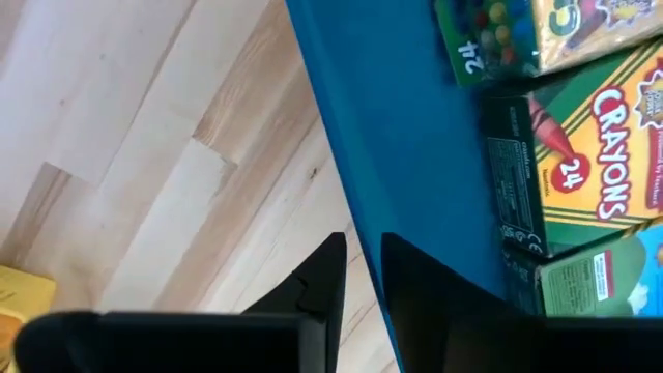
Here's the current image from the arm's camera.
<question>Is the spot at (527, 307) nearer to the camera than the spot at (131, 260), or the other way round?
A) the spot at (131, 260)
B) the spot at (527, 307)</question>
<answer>B) the spot at (527, 307)</answer>
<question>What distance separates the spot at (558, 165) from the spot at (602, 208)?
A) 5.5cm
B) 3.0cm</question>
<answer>B) 3.0cm</answer>
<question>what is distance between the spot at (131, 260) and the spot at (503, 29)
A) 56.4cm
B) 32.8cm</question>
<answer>B) 32.8cm</answer>
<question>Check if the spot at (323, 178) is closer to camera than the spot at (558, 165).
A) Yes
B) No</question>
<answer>B) No</answer>
